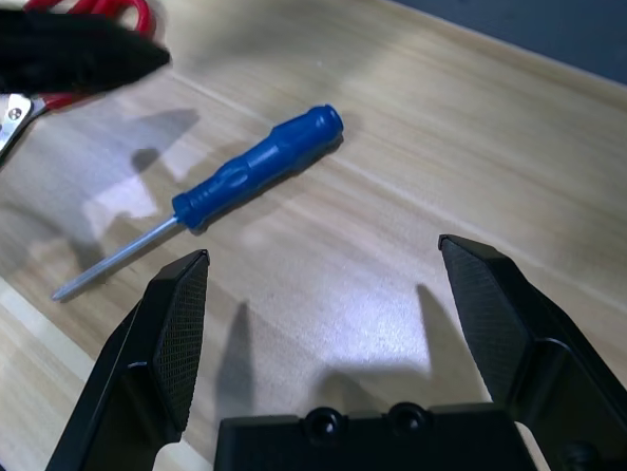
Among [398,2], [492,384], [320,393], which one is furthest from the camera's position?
[398,2]

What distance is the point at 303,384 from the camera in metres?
0.179

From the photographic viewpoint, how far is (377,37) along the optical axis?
0.236m

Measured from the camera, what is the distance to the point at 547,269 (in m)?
0.191

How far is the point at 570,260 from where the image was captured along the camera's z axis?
192mm

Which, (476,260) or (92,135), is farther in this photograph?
(92,135)

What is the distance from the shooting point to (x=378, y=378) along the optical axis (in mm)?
180

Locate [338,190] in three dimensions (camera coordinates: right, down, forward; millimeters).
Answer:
(12, -23, 211)

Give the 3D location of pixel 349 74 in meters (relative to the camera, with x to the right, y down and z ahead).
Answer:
(0.020, -0.090, 0.232)

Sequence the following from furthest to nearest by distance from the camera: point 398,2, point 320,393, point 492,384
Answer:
point 398,2 > point 320,393 > point 492,384

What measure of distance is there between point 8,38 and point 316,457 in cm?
15.7

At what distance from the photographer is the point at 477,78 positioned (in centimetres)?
22.5

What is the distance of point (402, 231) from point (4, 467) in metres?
0.204

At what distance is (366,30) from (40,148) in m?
0.201

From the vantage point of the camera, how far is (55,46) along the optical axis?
0.140 meters

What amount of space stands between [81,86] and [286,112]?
0.343ft

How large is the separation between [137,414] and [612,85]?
262 millimetres

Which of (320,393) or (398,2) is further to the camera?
(398,2)

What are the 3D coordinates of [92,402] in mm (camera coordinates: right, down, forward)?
(-39, 30, 72)

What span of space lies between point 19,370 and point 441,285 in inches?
7.89

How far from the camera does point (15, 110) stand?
24.0 centimetres

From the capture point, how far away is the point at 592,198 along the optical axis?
201 millimetres

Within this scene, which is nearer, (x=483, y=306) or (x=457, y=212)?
(x=483, y=306)
